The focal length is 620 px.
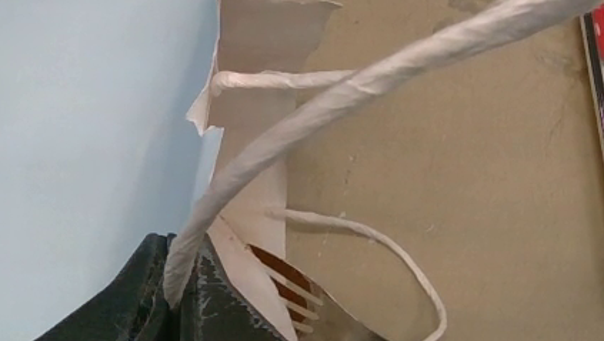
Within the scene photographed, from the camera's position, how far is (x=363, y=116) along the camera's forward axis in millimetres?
384

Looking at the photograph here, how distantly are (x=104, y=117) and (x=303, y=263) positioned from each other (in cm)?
13.6

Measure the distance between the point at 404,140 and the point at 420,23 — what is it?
0.083 metres

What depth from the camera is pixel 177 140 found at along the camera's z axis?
0.312 meters

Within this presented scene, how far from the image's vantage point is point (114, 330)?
0.083 meters

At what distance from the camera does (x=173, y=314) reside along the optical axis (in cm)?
9.6

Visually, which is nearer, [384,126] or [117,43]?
[117,43]

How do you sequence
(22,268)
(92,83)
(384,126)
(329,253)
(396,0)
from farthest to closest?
(396,0), (384,126), (329,253), (92,83), (22,268)

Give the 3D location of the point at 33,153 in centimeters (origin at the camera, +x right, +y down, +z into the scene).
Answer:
(-13.7, -0.9, 29.8)

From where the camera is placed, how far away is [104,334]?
81 mm

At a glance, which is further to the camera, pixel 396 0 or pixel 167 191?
pixel 396 0

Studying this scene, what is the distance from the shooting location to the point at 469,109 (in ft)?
1.339

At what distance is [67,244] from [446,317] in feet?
0.709

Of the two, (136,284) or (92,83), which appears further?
(92,83)

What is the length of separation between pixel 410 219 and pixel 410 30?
0.406 ft

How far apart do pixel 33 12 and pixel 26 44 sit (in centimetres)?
2.0

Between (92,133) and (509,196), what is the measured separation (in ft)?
0.837

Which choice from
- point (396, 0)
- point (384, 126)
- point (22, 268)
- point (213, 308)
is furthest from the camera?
point (396, 0)

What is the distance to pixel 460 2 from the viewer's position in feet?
1.403

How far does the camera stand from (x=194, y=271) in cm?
11.3

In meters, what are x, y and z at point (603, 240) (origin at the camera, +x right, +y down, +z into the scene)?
(0.185, 0.043, 0.414)

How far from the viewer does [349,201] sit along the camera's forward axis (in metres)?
0.368

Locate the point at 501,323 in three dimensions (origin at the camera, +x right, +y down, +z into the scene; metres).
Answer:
(0.113, 0.088, 0.380)
